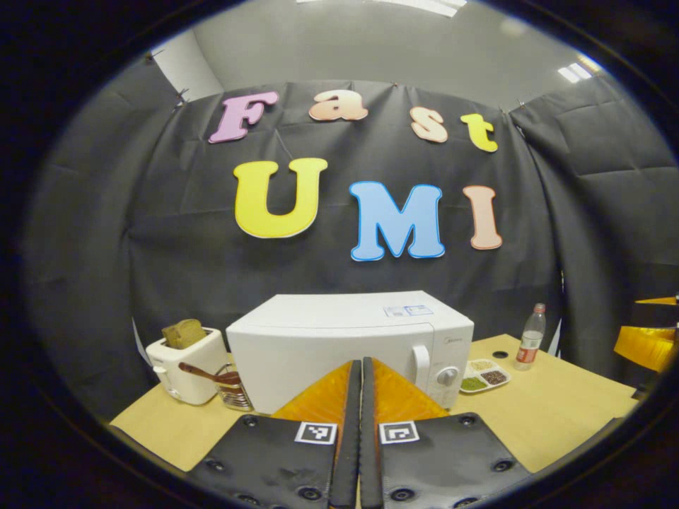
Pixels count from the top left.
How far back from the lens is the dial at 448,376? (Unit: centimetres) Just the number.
32.4
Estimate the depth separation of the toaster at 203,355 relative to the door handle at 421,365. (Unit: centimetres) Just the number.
13.1
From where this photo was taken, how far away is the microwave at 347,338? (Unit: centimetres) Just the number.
33.6
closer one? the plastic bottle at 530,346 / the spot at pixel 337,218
plastic bottle at 530,346
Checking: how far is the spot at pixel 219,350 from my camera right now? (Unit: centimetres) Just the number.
53.4
